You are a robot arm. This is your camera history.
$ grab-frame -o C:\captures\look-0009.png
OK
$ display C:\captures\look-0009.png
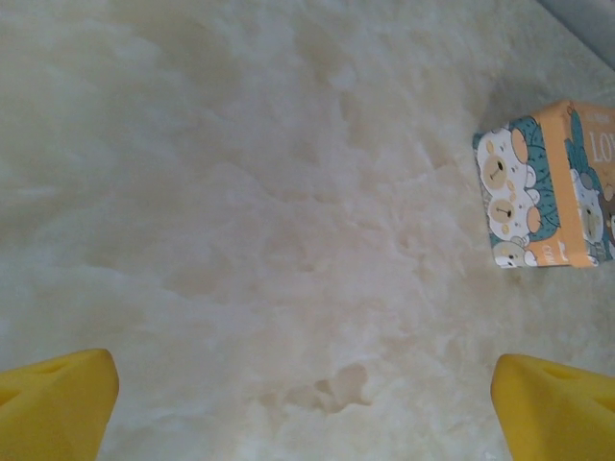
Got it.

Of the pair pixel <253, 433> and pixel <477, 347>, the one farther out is pixel <477, 347>.
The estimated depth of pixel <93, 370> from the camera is 8 centimeters.
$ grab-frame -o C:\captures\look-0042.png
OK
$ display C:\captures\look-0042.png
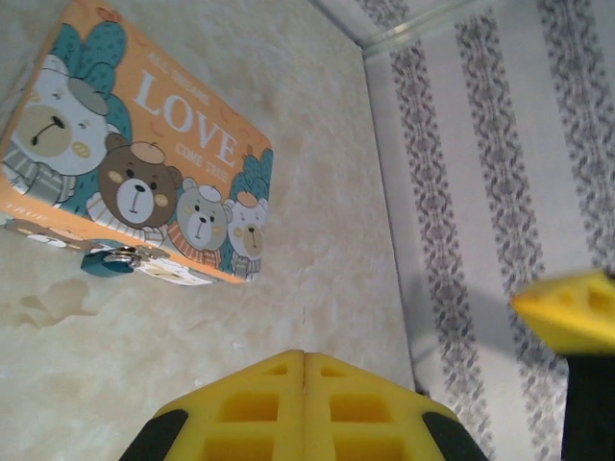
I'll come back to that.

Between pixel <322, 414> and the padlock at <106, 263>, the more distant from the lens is the padlock at <106, 263>.
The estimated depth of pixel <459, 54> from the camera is 72 centimeters.
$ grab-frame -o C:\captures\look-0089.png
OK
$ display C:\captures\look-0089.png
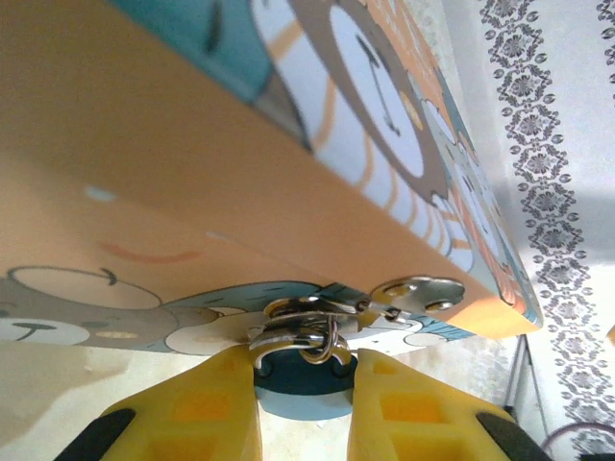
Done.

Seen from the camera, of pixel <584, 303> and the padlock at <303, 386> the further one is pixel <584, 303>.
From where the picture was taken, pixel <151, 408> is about 6 centimeters away.
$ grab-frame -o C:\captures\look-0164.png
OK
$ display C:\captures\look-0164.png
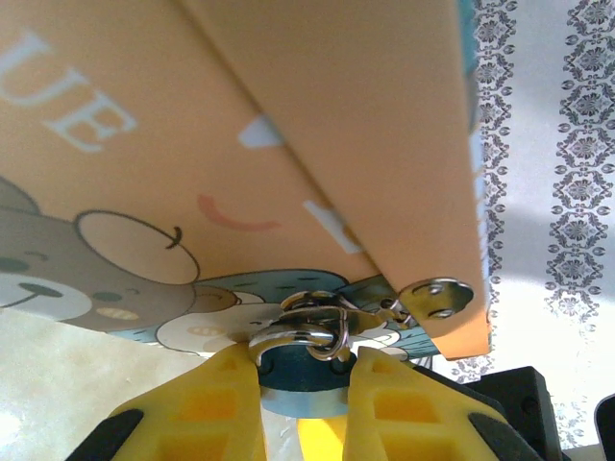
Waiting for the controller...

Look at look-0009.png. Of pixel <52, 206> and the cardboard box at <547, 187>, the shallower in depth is pixel <52, 206>.
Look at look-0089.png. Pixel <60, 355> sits 10 centimeters from the camera.
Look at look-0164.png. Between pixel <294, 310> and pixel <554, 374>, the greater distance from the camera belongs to pixel <554, 374>.
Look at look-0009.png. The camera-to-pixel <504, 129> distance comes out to 32 centimeters.
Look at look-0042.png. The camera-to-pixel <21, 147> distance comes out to 17 centimeters.
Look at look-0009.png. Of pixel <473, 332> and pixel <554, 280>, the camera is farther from pixel <554, 280>.
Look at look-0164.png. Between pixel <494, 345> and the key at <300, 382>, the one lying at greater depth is pixel <494, 345>.
